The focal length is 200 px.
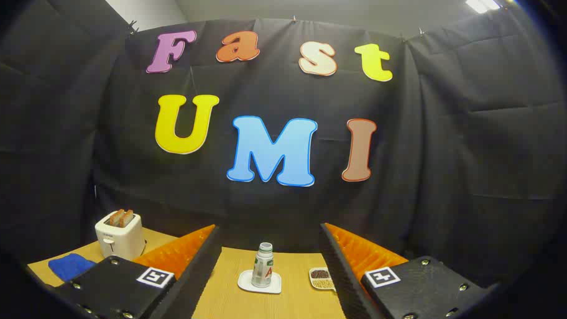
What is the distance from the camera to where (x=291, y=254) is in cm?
81.3

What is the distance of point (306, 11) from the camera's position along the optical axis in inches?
60.50

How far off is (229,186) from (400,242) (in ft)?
2.841

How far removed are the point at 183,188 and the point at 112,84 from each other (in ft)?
2.740

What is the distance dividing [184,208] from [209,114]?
490 millimetres

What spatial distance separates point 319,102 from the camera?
2.668ft

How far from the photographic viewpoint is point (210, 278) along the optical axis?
0.534m

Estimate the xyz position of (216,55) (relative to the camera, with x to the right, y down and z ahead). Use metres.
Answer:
(-0.311, -0.557, 0.805)

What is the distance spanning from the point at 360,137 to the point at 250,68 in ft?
1.941

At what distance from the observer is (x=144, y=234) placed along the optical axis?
0.729 meters

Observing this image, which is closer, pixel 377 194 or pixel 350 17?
pixel 377 194

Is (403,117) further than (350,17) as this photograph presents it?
No

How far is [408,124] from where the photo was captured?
0.782m

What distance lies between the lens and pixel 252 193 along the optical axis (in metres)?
0.810

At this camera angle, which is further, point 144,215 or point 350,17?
point 350,17

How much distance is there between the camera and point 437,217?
2.197 feet

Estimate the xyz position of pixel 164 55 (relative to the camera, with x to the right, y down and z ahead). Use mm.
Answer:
(-622, -620, 799)

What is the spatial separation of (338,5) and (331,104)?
167.6cm

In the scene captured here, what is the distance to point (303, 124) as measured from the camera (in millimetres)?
809

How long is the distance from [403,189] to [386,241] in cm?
29.6

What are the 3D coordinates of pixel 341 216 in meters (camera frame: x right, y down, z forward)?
(0.249, 0.280, 0.821)
